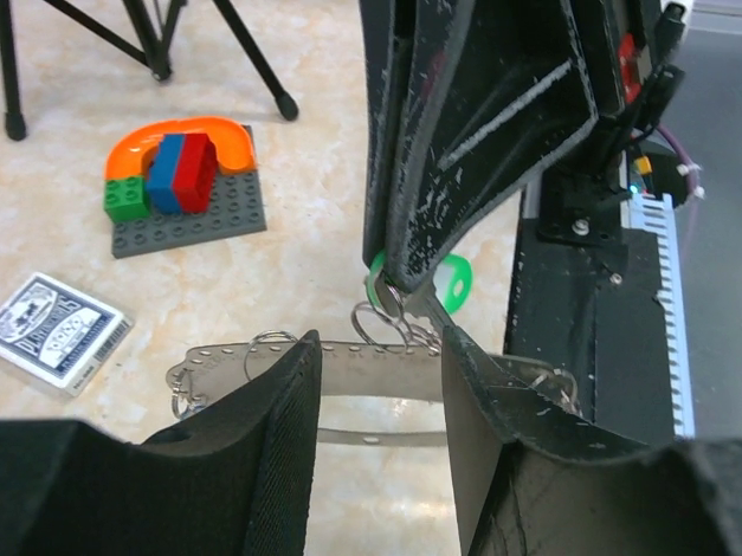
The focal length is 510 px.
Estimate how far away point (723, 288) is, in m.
0.405
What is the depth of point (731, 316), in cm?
39.1
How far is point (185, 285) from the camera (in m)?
0.411
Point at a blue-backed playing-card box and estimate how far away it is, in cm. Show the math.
Position in the image: (53, 330)
Opposite edges: (28, 372), (74, 290)
Size in pixels = sqrt((74 - 28)^2 + (372 - 290)^2) = 94 px
Real size ≈ 6.5 cm
Depth = focal length * real size / size in pixels = 510 * 6.5 / 94 = 35.3 cm
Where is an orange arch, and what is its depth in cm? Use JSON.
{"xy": [130, 159], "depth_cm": 44.9}
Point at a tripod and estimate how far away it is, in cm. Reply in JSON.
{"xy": [152, 56], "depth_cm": 51.7}
